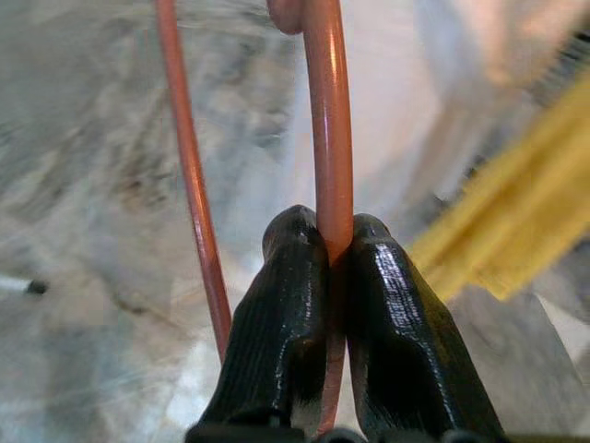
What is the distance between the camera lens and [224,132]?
0.999 metres

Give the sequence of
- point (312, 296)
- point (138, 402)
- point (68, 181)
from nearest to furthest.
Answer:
1. point (312, 296)
2. point (138, 402)
3. point (68, 181)

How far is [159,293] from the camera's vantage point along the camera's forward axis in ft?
2.665

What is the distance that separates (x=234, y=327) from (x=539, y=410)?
92.7 cm

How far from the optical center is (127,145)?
968 millimetres

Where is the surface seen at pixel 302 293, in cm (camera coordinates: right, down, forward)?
(0.1, 1.2, 6.2)

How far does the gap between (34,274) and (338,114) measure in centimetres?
95.6

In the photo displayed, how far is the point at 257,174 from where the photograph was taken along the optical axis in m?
0.939

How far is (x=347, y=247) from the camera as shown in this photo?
7.8cm

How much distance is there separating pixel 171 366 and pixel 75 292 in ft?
0.903

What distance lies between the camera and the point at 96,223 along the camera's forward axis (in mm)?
872

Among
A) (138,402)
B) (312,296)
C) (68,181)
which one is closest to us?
(312,296)

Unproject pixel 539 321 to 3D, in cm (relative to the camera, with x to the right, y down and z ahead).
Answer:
(54.3, 22.6, 83.4)

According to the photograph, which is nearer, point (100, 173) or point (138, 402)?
point (138, 402)

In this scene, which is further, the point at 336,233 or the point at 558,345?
the point at 558,345

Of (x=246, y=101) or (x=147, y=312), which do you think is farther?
(x=246, y=101)

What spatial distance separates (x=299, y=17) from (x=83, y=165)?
1010 mm

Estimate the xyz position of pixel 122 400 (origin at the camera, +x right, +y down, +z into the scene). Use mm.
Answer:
(-330, 344, 718)

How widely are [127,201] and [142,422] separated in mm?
477

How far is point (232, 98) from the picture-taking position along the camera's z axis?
1058 millimetres

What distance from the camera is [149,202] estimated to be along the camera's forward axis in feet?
2.942

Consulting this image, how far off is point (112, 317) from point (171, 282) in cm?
13.7

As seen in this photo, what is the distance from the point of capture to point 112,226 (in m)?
0.870
